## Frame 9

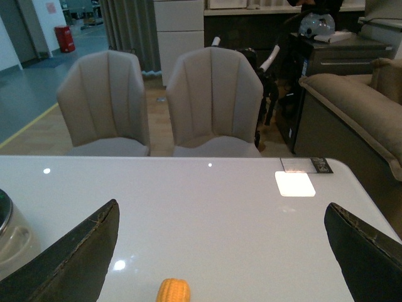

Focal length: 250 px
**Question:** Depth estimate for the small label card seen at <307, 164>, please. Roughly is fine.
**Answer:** 74 cm

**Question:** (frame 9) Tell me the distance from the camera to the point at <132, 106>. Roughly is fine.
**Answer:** 117 cm

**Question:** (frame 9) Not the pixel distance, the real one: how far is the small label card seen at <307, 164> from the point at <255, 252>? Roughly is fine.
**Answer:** 36 cm

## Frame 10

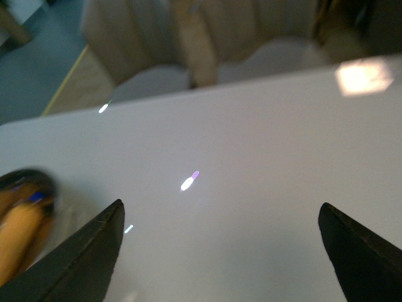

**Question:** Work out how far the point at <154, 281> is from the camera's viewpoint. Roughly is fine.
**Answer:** 40 cm

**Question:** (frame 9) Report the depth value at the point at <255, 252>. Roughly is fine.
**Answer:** 50 cm

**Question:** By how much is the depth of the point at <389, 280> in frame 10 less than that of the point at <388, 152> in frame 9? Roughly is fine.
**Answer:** 89 cm

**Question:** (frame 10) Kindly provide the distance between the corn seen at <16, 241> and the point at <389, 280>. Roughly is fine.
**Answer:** 50 cm

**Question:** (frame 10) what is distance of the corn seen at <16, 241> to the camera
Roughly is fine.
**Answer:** 40 cm

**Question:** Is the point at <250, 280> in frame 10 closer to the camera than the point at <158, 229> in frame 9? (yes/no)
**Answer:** yes

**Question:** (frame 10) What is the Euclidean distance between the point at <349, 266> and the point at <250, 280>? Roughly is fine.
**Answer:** 32 cm

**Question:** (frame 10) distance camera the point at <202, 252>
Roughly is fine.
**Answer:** 41 cm

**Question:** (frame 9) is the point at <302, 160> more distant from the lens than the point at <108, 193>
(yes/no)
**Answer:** yes

